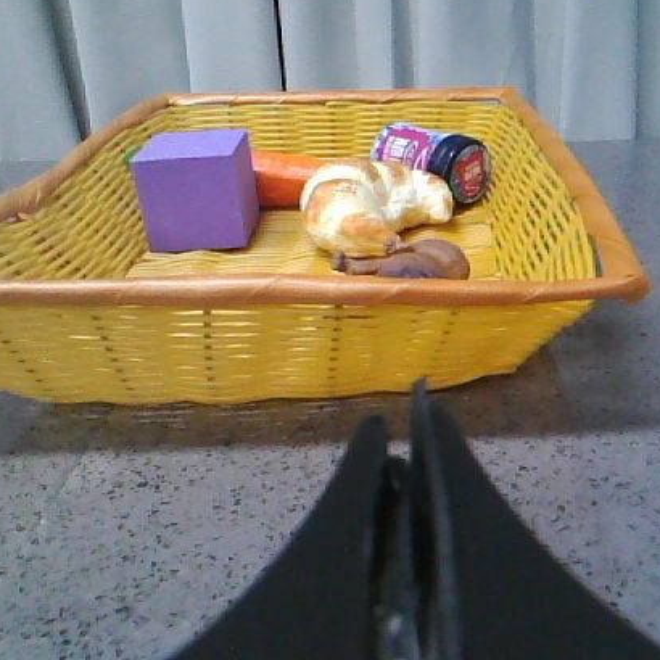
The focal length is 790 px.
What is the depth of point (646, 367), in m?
0.345
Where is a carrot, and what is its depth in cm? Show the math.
Position in the image: (284, 173)
Endpoints: (288, 153), (288, 206)
Span in the image = 206 - 153 = 53 px
Actual span ≈ 3.6 cm
Distance from the camera = focal length × actual span / span in the image = 790 × 3.6 / 53 = 53.7 cm
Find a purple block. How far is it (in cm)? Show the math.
Position in the image: (193, 176)
Endpoints: (139, 194), (255, 186)
Span in the image = √((255 - 139)² + (194 - 186)²) = 116 px
Actual span ≈ 7.0 cm
Distance from the camera = focal length × actual span / span in the image = 790 × 7.0 / 116 = 47.7 cm
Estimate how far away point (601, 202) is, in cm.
34.6
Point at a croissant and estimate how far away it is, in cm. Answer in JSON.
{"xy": [358, 202], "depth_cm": 45.5}
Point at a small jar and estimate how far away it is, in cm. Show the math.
Position in the image: (454, 156)
Endpoints: (385, 129), (488, 181)
Span in the image = √((488 - 385)² + (181 - 129)²) = 115 px
Actual span ≈ 8.2 cm
Distance from the camera = focal length × actual span / span in the image = 790 × 8.2 / 115 = 56.3 cm
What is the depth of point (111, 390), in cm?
30.2
